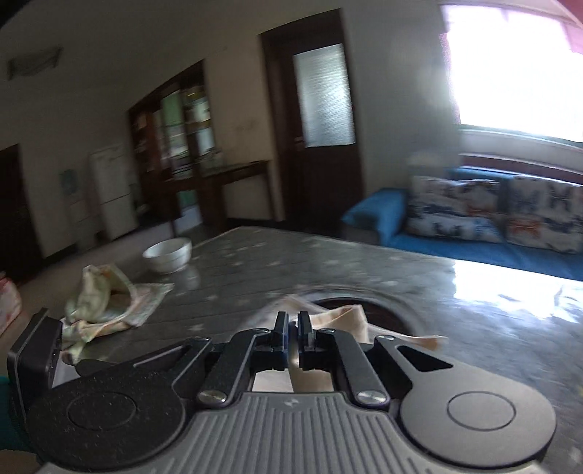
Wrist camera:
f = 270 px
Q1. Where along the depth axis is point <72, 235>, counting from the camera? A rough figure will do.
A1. about 3.3 m

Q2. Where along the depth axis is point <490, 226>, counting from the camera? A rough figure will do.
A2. about 1.3 m

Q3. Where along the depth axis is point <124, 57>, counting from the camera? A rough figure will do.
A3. about 2.6 m

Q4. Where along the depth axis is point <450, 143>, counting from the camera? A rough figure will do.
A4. about 1.6 m

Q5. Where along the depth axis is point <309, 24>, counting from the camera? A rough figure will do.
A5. about 1.7 m

